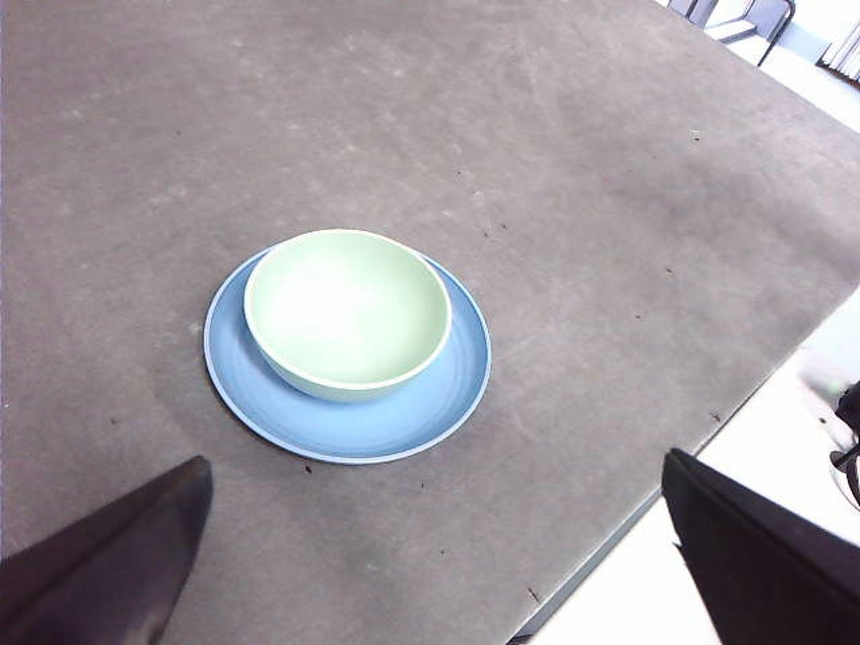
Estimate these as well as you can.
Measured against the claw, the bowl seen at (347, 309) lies left.
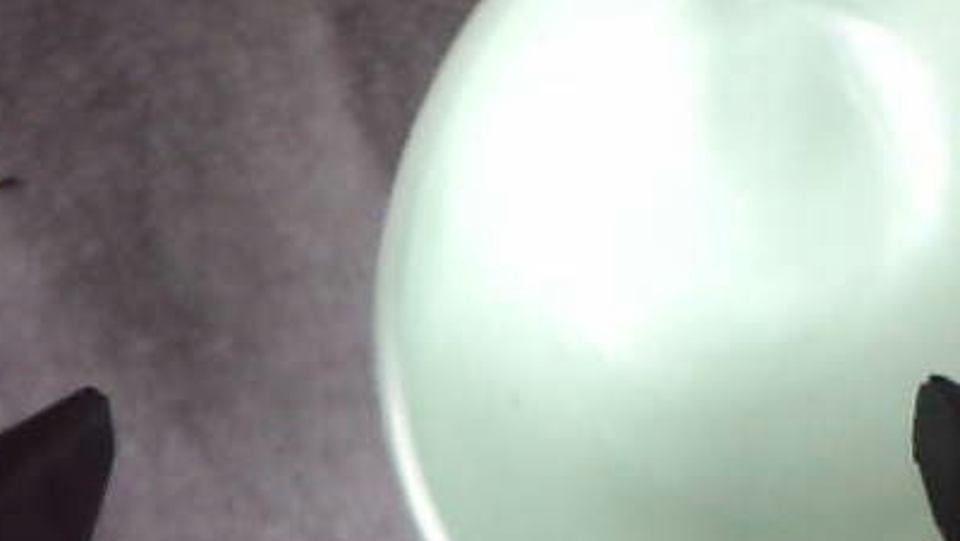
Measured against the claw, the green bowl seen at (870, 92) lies right.
